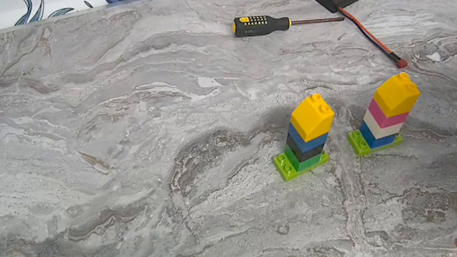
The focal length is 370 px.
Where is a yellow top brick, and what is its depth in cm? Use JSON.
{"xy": [312, 116], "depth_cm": 39.4}
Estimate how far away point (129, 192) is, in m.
0.441
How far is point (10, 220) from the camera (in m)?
0.418
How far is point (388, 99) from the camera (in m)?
0.418
